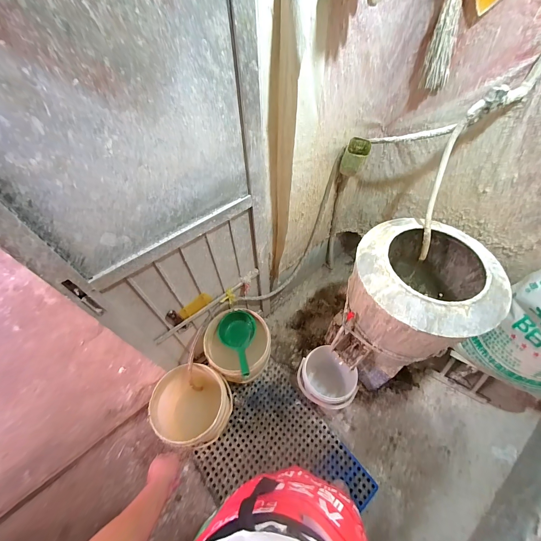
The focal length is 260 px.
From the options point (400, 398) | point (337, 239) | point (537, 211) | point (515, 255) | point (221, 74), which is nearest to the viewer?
point (221, 74)

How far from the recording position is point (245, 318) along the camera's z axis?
1.39 m

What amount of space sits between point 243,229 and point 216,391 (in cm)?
87.4

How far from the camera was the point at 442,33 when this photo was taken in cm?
88.0

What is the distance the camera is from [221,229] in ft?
3.10

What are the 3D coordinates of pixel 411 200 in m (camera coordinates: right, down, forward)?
(0.726, -0.363, 1.353)

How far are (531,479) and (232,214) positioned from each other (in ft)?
5.51

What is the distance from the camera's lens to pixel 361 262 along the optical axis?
36.22 inches

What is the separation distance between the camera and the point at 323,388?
149.9cm

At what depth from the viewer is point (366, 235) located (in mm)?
1004

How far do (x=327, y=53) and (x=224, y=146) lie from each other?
429 mm

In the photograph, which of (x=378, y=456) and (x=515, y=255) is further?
(x=378, y=456)

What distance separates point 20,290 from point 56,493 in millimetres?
1568

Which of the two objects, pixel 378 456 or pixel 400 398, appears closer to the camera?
pixel 378 456

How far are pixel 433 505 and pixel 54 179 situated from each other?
186.5cm

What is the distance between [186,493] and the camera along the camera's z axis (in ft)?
4.15

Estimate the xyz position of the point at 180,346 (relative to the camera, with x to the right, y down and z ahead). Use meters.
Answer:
(-0.437, 0.370, 1.281)

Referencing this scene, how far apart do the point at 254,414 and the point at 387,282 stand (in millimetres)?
1029

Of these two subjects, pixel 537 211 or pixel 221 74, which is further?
pixel 537 211

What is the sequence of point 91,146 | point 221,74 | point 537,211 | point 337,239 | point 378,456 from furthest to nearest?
point 337,239, point 378,456, point 537,211, point 221,74, point 91,146

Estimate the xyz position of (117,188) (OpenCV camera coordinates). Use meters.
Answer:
(-0.357, -0.192, 0.613)

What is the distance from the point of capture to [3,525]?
1248 millimetres

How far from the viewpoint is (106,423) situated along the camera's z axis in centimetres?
144.4
